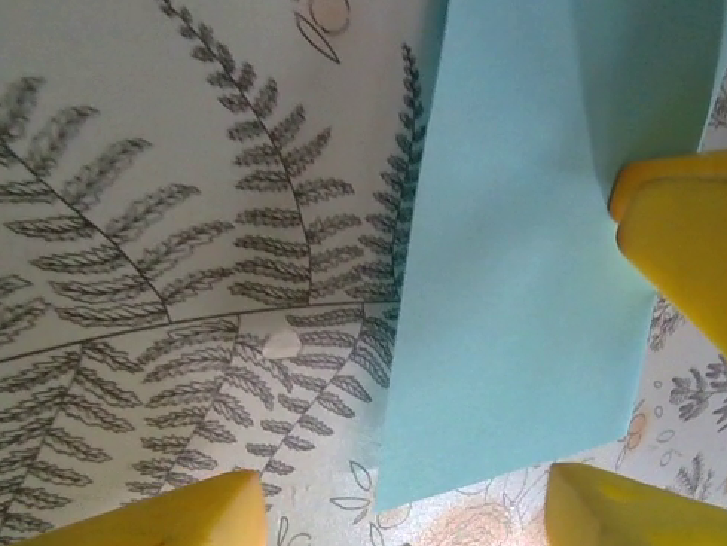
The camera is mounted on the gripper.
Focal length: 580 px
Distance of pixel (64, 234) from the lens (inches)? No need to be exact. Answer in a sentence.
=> Pixel (64, 234) sits 3 in from the camera.
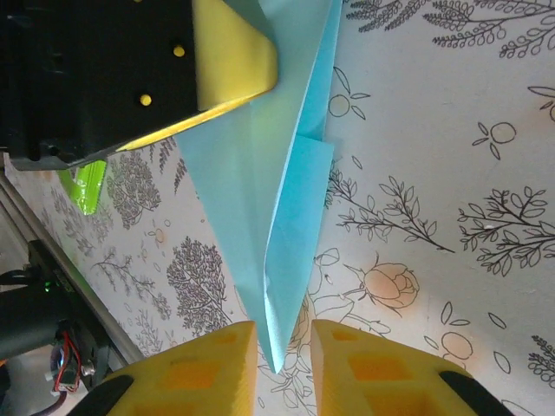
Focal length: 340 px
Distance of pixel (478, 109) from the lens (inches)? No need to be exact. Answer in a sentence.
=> Pixel (478, 109) sits 4 in from the camera.
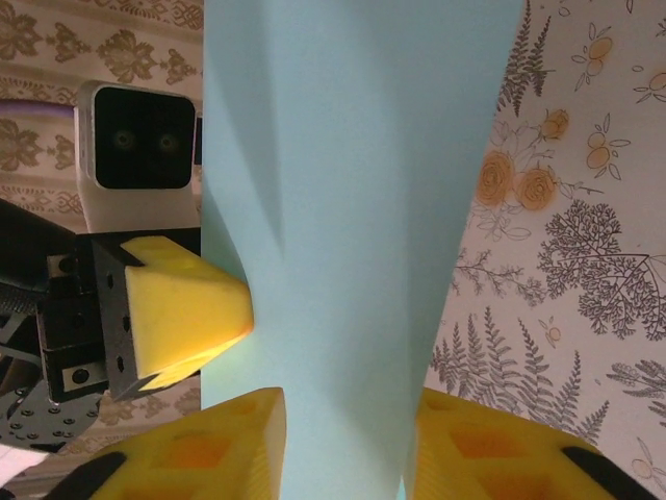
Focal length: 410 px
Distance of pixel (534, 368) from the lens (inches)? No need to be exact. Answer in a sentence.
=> Pixel (534, 368) sits 10 in from the camera.
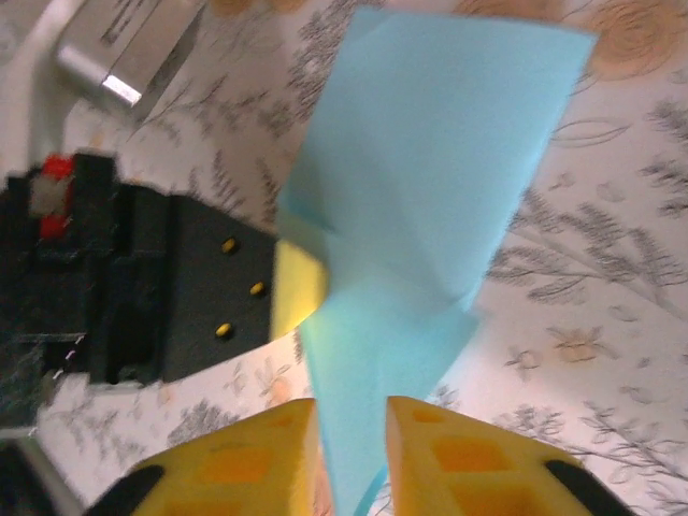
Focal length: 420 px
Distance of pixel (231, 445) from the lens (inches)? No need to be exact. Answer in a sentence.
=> Pixel (231, 445) sits 3 in from the camera.
